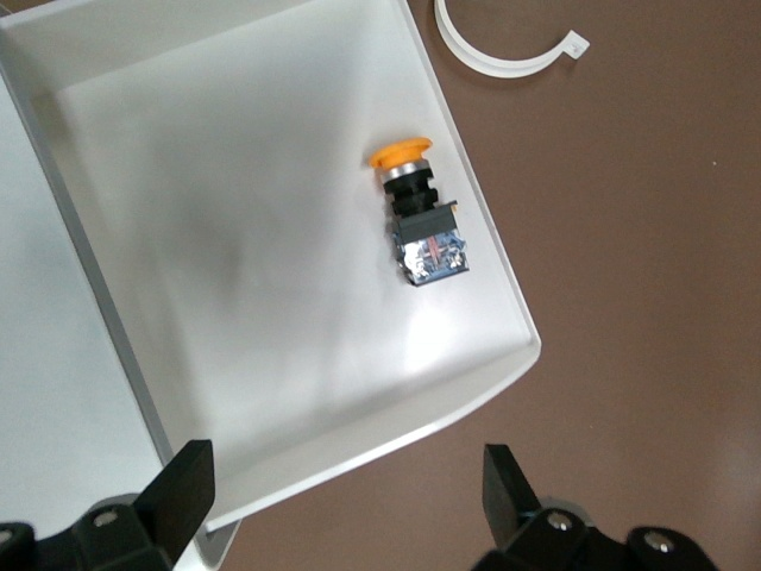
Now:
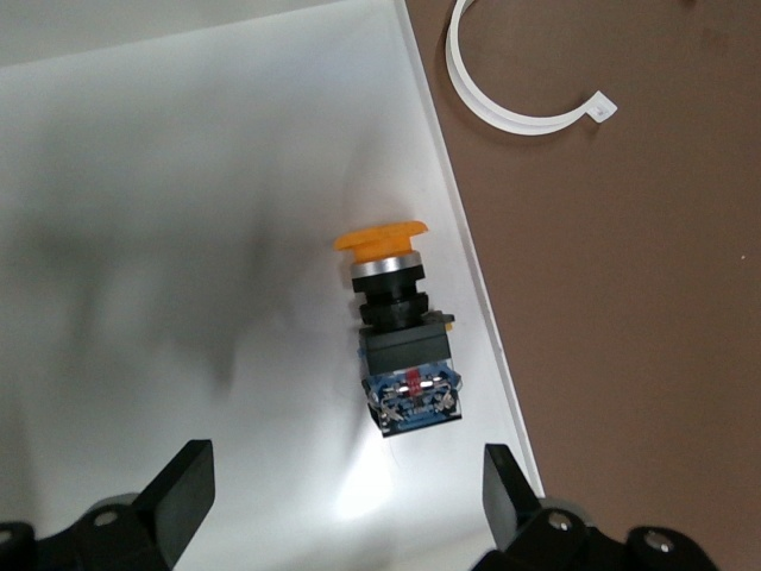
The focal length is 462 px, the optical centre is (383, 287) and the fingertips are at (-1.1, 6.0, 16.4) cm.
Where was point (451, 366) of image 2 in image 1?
[458, 235]
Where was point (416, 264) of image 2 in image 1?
[426, 167]
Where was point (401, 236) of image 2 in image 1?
[414, 147]
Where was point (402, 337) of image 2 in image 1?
[422, 217]
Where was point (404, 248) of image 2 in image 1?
[417, 157]
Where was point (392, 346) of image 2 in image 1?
[416, 224]
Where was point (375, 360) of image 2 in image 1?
[405, 234]
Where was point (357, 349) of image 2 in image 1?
[391, 236]
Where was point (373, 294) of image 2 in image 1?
[399, 191]
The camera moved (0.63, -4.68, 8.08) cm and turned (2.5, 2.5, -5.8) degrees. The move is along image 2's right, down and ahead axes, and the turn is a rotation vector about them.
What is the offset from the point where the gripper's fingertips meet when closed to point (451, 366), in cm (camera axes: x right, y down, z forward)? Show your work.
In image 1: (458, 235)
Lens distortion: small
With the camera's turn undone = (458, 235) rotated by (-2.5, -2.5, 5.8) degrees = (441, 262)
Disparity in y = 262 - 366 = -104 px
Pixels from centre = 262 - 287 = -25 px
Depth = (focal length * move down - pixels from centre * move ahead) / disparity = (462 * (-4.68) - (-25) * 8.08) / (-104) = (-2162.16 - (-202)) / (-104) = -1960.16 / (-104) = 18.8 cm
Right of the camera = (x - centre x) * depth / focal length = (451 - 383) * 18.8 / 462 = 2.8 cm
Down from the camera = (y - centre y) * depth / focal length = (366 - 287) * 18.8 / 462 = 3.2 cm
Offset = (right, down, depth) - fingertips = (2.8, 3.2, 18.8) - (-1.1, 6.0, 16.4) = (3.9, -2.8, 2.4) cm
Between the fingers? no
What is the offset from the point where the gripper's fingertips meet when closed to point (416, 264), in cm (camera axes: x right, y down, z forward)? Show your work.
In image 1: (426, 167)
Lens distortion: small
With the camera's turn undone = (426, 167) rotated by (-2.5, -2.5, 5.8) degrees = (416, 193)
Disparity in y = 193 - 264 = -71 px
Pixels from centre = 193 - 287 = -94 px
Depth = (focal length * move down - pixels from centre * move ahead) / disparity = (462 * (-4.68) - (-94) * 8.08) / (-71) = (-2162.16 - (-759.52)) / (-71) = -1402.64 / (-71) = 19.8 cm
Right of the camera = (x - centre x) * depth / focal length = (416 - 383) * 19.8 / 462 = 1.4 cm
Down from the camera = (y - centre y) * depth / focal length = (264 - 287) * 19.8 / 462 = -1.0 cm
Offset = (right, down, depth) - fingertips = (1.4, -1.0, 19.8) - (-1.1, 6.0, 16.4) = (2.5, -7.0, 3.4) cm
Between the fingers? no
